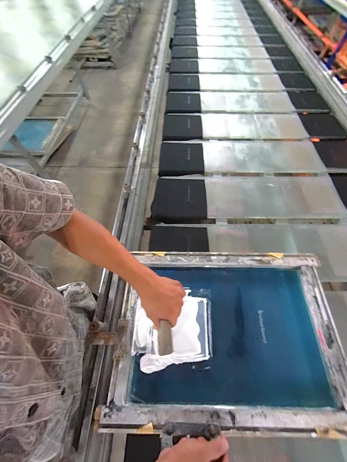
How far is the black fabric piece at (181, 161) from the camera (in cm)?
85.0
